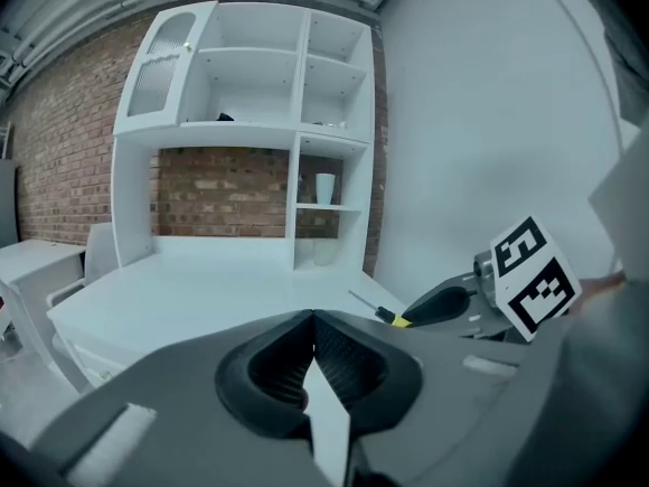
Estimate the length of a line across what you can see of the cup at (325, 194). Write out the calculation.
Real size ≈ 12.9 cm
Endpoints: (325, 174), (325, 205)
Apparent size = 205 - 174 = 31 px
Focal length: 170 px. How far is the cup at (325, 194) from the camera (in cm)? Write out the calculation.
Depth = focal length * real size / apparent size = 170 * 12.9 / 31 = 70.7 cm
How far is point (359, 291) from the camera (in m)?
0.512
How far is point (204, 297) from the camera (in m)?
0.402
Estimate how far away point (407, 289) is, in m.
0.836
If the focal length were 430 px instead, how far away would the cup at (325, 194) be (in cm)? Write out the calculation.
Depth = focal length * real size / apparent size = 430 * 12.9 / 31 = 178.9 cm
